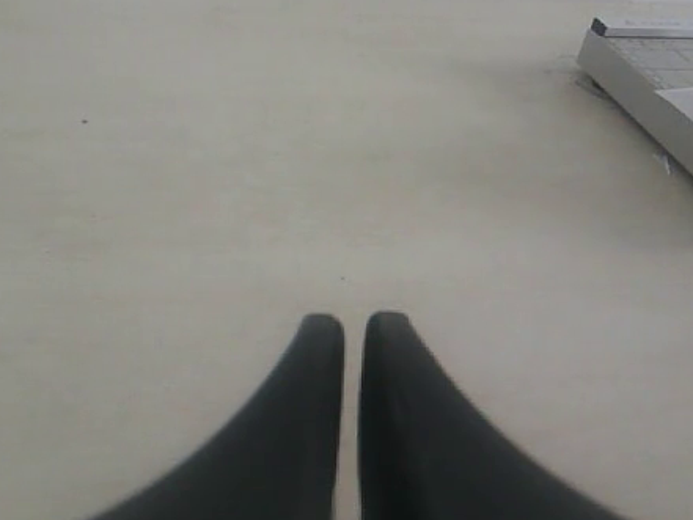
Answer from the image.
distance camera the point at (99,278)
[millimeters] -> The camera is 363 mm from the point at (99,278).
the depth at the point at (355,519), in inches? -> Depth: 11.5 in.
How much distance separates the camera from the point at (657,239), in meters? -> 0.453 m.
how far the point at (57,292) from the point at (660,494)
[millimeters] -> Somewhere around 268 mm.
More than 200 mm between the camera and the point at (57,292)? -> Yep
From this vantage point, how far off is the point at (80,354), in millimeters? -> About 330 mm from the camera.
